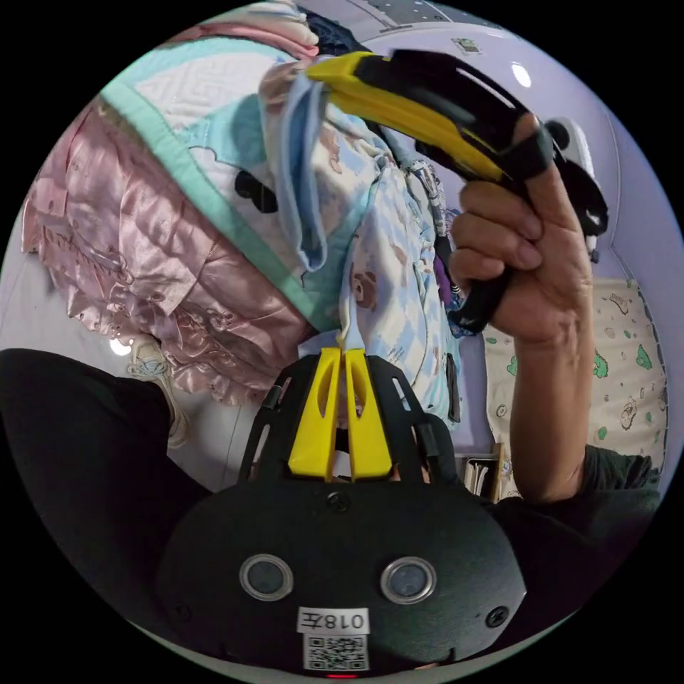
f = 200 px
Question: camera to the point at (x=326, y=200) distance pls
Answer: 19.2 cm

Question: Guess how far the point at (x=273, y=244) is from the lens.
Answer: 17.7 cm

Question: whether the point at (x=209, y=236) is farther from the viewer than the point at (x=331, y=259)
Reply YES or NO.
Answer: NO

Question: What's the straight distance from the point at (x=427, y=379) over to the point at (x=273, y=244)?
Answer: 55.8 cm

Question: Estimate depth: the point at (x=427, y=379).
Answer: 58.3 cm

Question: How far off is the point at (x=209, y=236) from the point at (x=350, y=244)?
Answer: 17.0 cm

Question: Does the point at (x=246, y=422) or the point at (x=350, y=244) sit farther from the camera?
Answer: the point at (x=246, y=422)

